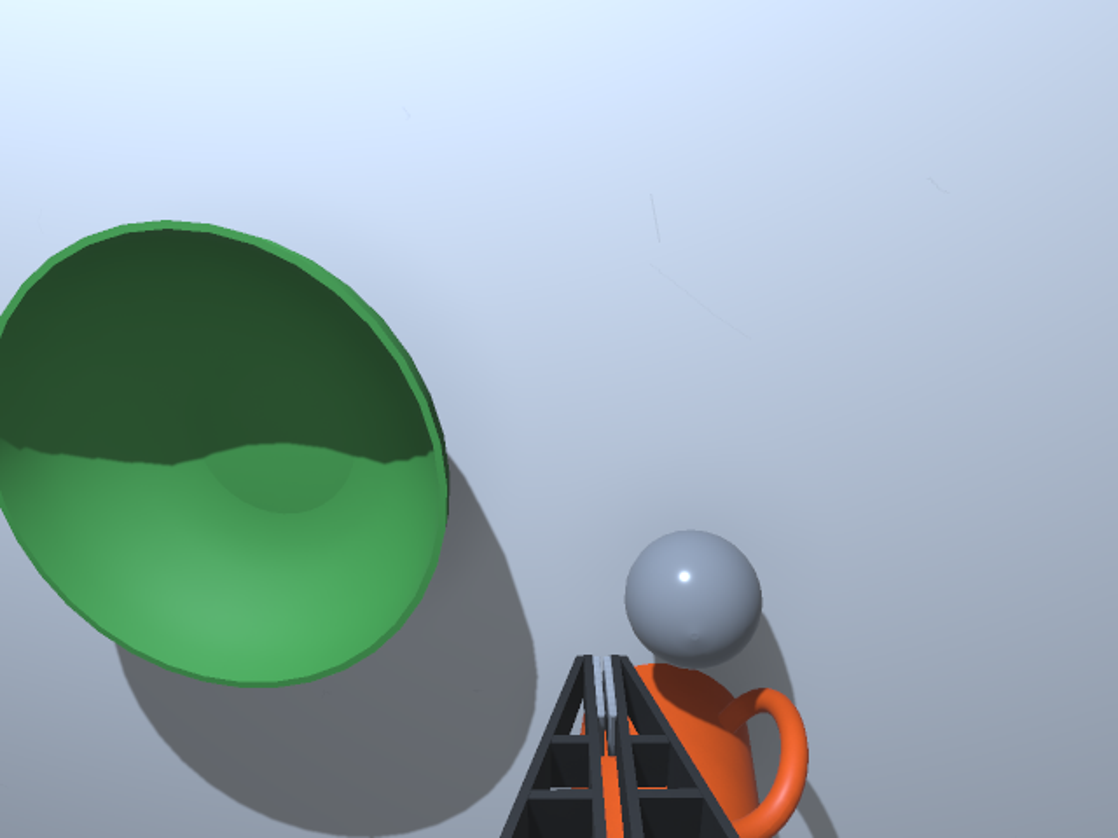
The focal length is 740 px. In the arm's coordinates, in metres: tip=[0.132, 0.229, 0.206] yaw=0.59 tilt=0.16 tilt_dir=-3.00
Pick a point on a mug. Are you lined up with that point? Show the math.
Mug: pixel (722, 748)
Going straight down, the gripper lands at: (634, 427)
Offset right in the image ≈ 0.042 m
Offset up in the image ≈ -0.123 m
Image right, in the arm's axes = (cos(yaw), sin(yaw)) = (cos(0.59), sin(0.59)) = (0.831, 0.556)
Image up, in the arm's axes = (-sin(yaw), cos(yaw)) = (-0.556, 0.831)
Move = offset right × image right + offset up × image up = 0.042 × (0.831, 0.556) + (-0.123) × (-0.556, 0.831) = (0.103, -0.079) m
Goal = tip + move = (0.132, 0.229) + (0.103, -0.079) = (0.235, 0.150) m
Length of the move = √(0.103² + (-0.079)²) = 0.130 m
Lined up (within 0.02 m)? 0.130 ≥ 0.02, so no
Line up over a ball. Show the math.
Ball: pixel (694, 599)
Going straight down, the gripper lands at: (634, 427)
Offset right in the image ≈ 0.026 m
Offset up in the image ≈ -0.050 m
Image right, in the arm's axes = (cos(yaw), sin(yaw)) = (cos(0.59), sin(0.59)) = (0.831, 0.556)
Image up, in the arm's axes = (-sin(yaw), cos(yaw)) = (-0.556, 0.831)
Move = offset right × image right + offset up × image up = 0.026 × (0.831, 0.556) + (-0.050) × (-0.556, 0.831) = (0.049, -0.027) m
Goal = tip + move = (0.132, 0.229) + (0.049, -0.027) = (0.181, 0.202) m
Length of the move = √(0.049² + (-0.027)²) = 0.056 m
Already lined up (within 0.02 m)? 0.056 ≥ 0.02, so no
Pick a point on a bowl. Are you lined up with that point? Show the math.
Bowl: pixel (219, 453)
Going straight down, the gripper lands at: (634, 427)
Offset right in the image ≈ -0.192 m
Offset up in the image ≈ -0.019 m
Image right, in the arm's axes = (cos(yaw), sin(yaw)) = (cos(0.59), sin(0.59)) = (0.831, 0.556)
Image up, in the arm's axes = (-sin(yaw), cos(yaw)) = (-0.556, 0.831)
Move = offset right × image right + offset up × image up = -0.192 × (0.831, 0.556) + (-0.019) × (-0.556, 0.831) = (-0.149, -0.123) m
Goal = tip + move = (0.132, 0.229) + (-0.149, -0.123) = (-0.017, 0.106) m
Length of the move = √((-0.149)² + (-0.123)²) = 0.193 m
Lined up (within 0.02 m)? 0.193 ≥ 0.02, so no
